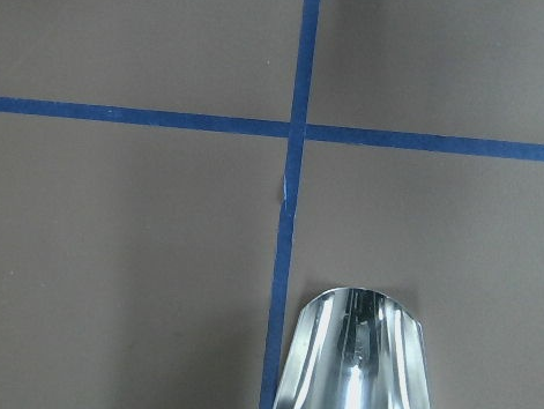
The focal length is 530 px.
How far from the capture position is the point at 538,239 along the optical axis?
0.33 meters

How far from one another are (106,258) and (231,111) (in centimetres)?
12.7

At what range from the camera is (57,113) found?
354 millimetres

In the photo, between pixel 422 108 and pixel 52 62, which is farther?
pixel 52 62

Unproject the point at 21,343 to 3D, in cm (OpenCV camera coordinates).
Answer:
(-16.9, 9.4, 35.7)

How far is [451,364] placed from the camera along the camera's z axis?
33.1cm

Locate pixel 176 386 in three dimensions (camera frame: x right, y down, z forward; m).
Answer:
(-0.063, 0.119, 0.346)

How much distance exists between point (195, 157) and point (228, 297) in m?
0.09

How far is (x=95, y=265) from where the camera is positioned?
351 mm

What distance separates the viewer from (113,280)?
1.149 ft

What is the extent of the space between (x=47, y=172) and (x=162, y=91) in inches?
3.71

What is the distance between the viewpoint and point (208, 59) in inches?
13.56

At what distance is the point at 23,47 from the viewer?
0.36 meters

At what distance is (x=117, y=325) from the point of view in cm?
35.0

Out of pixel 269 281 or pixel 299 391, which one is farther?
pixel 269 281

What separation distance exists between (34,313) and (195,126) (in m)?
0.17

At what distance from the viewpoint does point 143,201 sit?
13.72 inches

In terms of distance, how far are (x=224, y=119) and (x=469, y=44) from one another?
0.516 ft

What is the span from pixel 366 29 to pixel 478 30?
0.07 metres

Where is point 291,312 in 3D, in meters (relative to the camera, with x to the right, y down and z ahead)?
(0.012, 0.069, 0.339)
